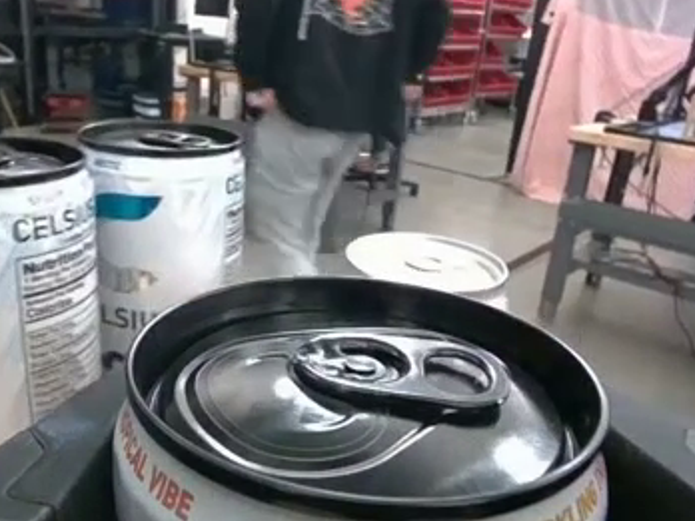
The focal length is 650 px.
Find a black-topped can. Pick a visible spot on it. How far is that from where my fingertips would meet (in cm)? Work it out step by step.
Where the fingertips would meet: at (352, 382), depth ≈ 10.9 cm
Black-topped can: at (362, 490), depth ≈ 6.0 cm
Ahead = object depth - fingertip depth = 6.0 - 10.9 = -4.9 cm
Right of the fingertips ≈ -0.4 cm
Down from the fingertips ≈ 0.2 cm
Straight-line distance = √(ahead² + right² + down²) = √((-4.9)² + (-0.4)² + 0.2²) = 4.9 cm
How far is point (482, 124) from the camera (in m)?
5.683
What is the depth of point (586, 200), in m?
2.510
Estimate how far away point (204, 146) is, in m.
0.211
